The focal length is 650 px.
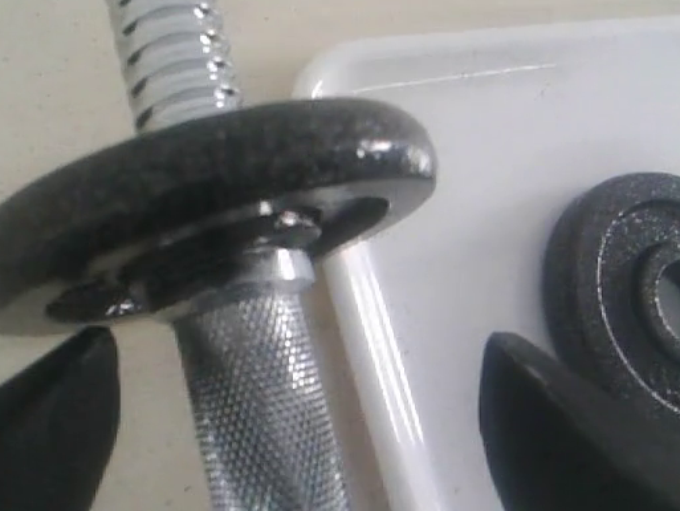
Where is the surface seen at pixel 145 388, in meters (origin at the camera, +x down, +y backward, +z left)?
(0.034, -0.170, 0.051)

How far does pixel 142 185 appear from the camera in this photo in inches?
3.51

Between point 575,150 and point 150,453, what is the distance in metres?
0.17

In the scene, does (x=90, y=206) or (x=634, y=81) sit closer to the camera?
(x=90, y=206)

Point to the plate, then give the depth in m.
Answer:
(667,303), 0.223 m

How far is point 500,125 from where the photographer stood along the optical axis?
0.23m

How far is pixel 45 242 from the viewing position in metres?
0.09

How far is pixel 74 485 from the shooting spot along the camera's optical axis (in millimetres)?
97

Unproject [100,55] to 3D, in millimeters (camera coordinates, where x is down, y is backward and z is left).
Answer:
(-60, -194, 72)

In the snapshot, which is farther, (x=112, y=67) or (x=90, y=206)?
(x=112, y=67)

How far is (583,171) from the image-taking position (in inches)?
9.13

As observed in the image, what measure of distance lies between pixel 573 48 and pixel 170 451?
202 millimetres

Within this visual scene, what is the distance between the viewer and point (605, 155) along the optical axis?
238 mm

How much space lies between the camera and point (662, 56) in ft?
0.86

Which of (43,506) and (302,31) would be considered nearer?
(43,506)

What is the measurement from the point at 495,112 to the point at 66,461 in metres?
0.18

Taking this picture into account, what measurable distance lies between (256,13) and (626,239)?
0.460 ft

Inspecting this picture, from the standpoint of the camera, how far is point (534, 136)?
0.23 meters
